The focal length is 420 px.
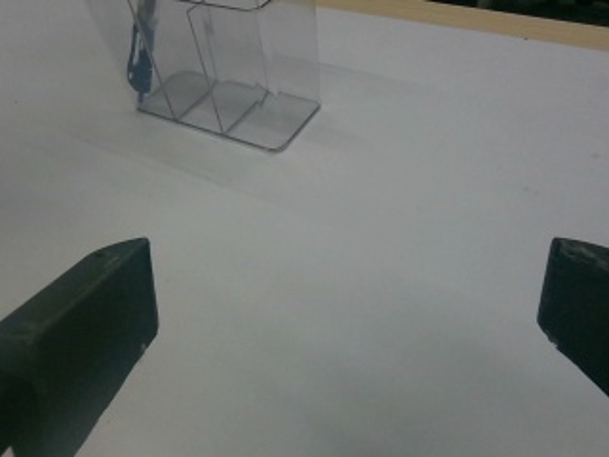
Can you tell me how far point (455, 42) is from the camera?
0.324 m

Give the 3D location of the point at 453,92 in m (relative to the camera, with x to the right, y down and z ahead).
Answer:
(0.102, -0.093, 0.281)

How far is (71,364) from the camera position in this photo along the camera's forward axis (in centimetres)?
6.2

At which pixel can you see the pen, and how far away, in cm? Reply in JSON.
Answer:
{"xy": [139, 52], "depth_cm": 24.7}

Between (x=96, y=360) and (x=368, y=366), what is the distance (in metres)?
0.120

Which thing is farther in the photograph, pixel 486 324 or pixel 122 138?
pixel 122 138

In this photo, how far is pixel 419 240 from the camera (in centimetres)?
20.4

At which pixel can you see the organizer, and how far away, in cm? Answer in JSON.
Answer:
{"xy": [229, 65], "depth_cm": 21.9}

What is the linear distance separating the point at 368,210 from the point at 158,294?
0.113 metres

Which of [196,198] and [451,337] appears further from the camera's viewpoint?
[196,198]

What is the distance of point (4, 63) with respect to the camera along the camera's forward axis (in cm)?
36.5

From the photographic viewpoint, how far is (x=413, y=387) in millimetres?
160

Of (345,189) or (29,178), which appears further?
(29,178)

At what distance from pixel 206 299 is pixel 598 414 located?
162 mm

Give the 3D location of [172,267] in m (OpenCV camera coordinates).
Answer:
(-0.066, 0.019, 0.206)

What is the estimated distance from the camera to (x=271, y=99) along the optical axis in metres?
0.227

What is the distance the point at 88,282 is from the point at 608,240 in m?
0.221

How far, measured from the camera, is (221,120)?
258 millimetres

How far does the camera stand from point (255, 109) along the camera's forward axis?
23.6 cm
